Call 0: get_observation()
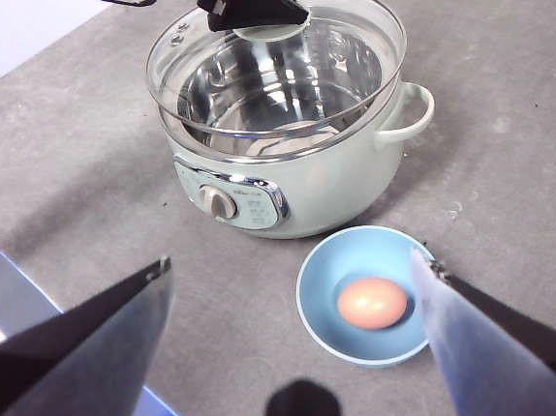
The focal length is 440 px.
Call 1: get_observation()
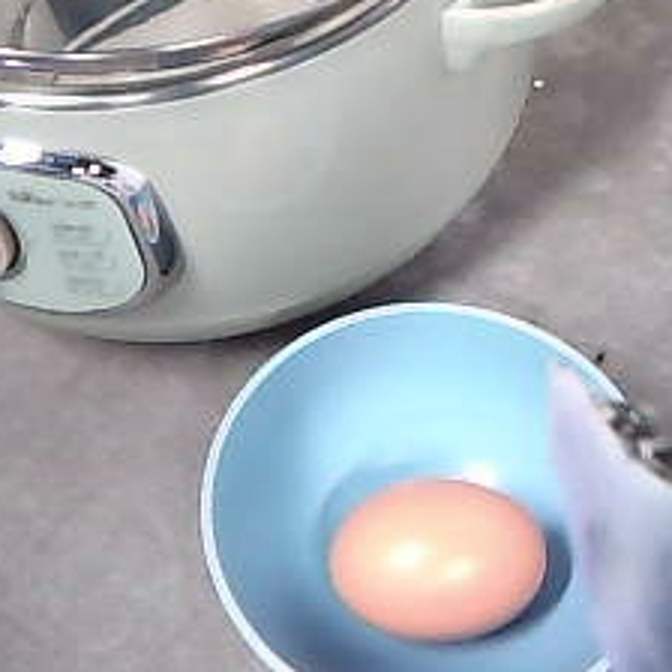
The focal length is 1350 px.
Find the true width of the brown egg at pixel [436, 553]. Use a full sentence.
Width-wise, the brown egg at pixel [436, 553] comes in at 4.2 centimetres.

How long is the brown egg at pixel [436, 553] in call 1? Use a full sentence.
Along its longest axis, the brown egg at pixel [436, 553] in call 1 measures 5.9 centimetres.

